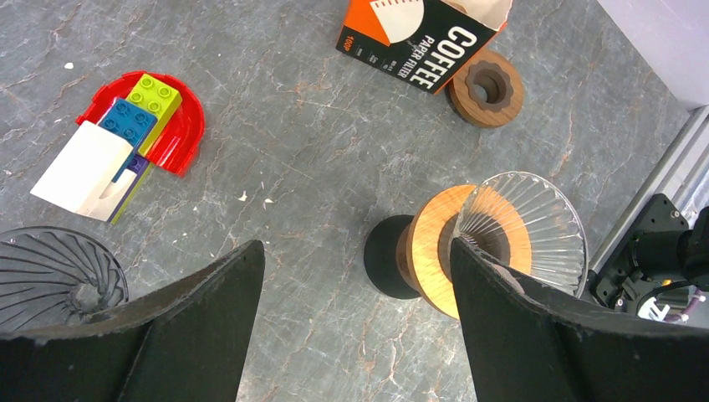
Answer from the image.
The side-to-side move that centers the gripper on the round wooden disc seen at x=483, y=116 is 151 millimetres to the right.
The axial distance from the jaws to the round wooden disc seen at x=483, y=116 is 271 millimetres.
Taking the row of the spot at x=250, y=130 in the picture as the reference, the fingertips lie below it.
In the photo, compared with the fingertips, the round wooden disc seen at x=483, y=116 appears higher.
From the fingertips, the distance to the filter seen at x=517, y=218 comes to 167 millimetres.
